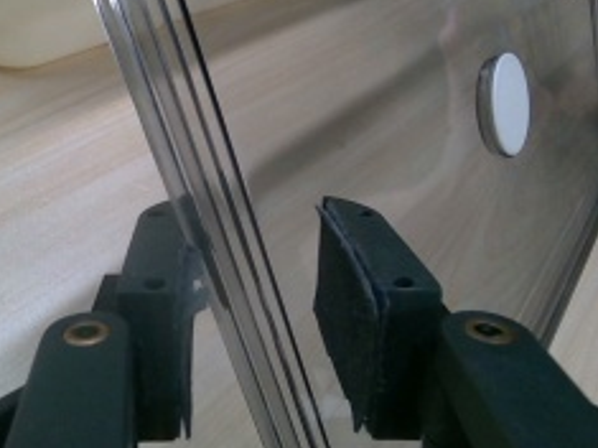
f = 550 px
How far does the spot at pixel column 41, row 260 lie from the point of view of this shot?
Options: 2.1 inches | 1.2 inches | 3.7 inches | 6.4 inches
6.4 inches
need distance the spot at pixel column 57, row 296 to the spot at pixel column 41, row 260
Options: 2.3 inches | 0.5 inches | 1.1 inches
0.5 inches
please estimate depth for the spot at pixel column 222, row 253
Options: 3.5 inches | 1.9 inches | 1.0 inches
3.5 inches
